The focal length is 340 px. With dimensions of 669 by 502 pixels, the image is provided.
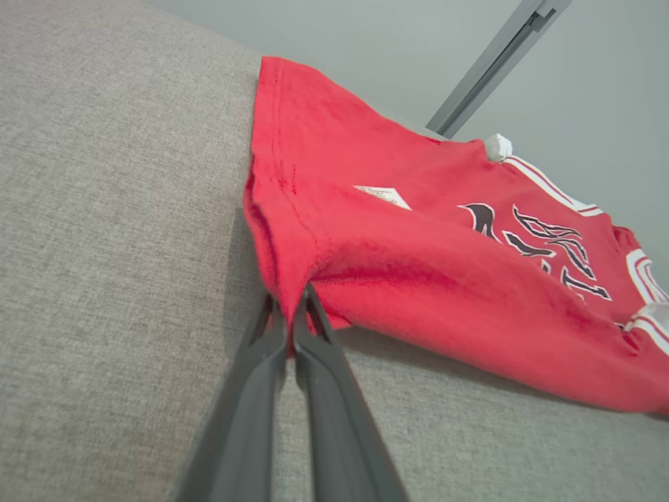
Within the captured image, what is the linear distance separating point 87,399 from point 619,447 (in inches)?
10.07

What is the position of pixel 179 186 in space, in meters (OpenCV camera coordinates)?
(-0.071, -0.030, 0.154)

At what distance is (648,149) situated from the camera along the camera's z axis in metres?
0.73

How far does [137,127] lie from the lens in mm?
166

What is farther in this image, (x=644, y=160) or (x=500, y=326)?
(x=644, y=160)

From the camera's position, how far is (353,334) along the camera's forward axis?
5.88 inches

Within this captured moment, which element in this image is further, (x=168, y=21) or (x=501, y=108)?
(x=501, y=108)

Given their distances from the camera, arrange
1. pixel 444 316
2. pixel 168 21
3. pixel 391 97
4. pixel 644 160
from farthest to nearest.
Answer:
pixel 644 160 → pixel 391 97 → pixel 168 21 → pixel 444 316

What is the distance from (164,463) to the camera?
0.09 meters

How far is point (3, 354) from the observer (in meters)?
0.09

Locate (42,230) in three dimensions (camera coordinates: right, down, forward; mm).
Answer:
(-106, -8, 113)

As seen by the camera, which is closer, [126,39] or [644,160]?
[126,39]

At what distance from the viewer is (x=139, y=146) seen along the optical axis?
15.8 cm

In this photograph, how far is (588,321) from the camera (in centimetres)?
21.1

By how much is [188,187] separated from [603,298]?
30.0 cm

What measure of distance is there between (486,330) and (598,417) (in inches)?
3.81

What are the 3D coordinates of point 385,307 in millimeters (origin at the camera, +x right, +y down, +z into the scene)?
(21, 23, 141)

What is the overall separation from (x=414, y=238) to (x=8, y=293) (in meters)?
0.15

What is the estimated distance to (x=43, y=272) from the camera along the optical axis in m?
0.10

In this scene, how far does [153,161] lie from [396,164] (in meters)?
0.17

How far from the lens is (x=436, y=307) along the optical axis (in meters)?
0.16

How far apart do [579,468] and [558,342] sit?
6.0 centimetres

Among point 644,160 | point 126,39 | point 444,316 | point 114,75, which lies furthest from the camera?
point 644,160
